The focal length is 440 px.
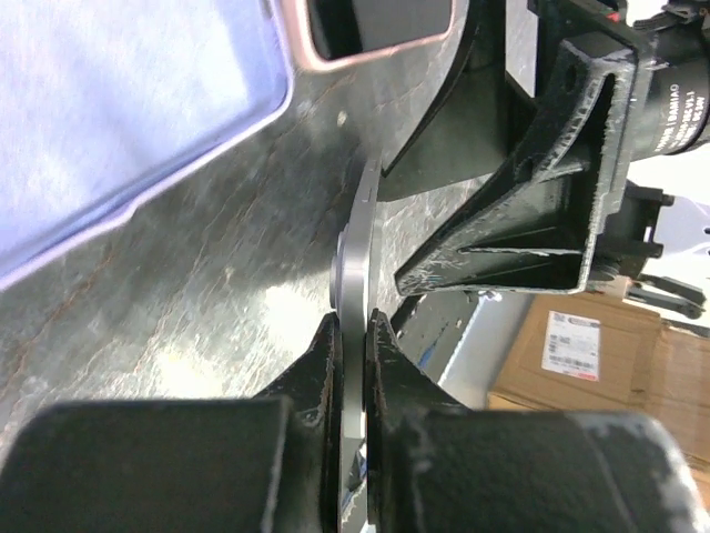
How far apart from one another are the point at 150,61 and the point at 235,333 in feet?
0.353

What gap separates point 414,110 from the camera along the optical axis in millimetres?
281

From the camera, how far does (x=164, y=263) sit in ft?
0.497

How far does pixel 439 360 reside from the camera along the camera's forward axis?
414mm

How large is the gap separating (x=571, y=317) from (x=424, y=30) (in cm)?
61.2

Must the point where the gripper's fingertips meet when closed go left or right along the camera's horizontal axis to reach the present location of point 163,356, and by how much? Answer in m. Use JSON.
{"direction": "left", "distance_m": 0.071}

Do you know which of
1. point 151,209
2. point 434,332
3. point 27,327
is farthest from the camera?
point 434,332

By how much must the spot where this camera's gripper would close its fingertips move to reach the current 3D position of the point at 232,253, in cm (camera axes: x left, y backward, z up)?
(5.1, -2.8, 2.5)

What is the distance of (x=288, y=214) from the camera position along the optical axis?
7.90 inches

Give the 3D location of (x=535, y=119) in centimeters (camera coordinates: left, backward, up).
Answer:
(-6.1, -15.3, 5.3)

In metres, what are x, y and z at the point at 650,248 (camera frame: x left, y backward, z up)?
(-0.249, -0.370, 0.018)

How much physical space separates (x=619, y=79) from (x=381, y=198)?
145 mm

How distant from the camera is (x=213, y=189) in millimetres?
163

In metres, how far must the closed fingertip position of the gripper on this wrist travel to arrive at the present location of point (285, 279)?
0.070

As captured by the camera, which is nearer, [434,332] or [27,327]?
[27,327]

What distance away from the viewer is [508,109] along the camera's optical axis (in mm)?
227

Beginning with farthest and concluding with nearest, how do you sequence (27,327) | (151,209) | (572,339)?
(572,339)
(151,209)
(27,327)

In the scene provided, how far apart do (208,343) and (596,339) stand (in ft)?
2.204

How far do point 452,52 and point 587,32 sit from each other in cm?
18.7

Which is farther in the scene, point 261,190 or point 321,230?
point 321,230

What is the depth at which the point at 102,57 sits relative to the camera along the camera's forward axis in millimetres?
118

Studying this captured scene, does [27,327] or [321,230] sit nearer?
[27,327]

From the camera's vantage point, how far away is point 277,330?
0.211 m

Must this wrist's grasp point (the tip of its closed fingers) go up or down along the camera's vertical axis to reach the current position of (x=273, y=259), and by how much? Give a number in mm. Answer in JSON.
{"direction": "up", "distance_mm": 23}

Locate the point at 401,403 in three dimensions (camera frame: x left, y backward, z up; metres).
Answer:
(-0.007, -0.077, -0.024)

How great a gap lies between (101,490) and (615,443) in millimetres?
38

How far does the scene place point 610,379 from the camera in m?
0.616
